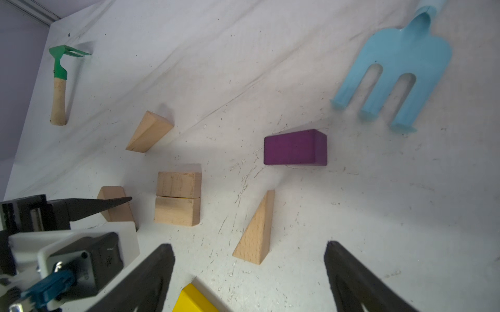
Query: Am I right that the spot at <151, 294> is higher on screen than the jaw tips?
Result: no
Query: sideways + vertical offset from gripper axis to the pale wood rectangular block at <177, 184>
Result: 8.7 cm to the left / 4.2 cm down
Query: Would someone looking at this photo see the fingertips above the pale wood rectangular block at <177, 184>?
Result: no
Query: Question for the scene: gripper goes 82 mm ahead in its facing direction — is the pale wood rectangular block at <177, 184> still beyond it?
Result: yes
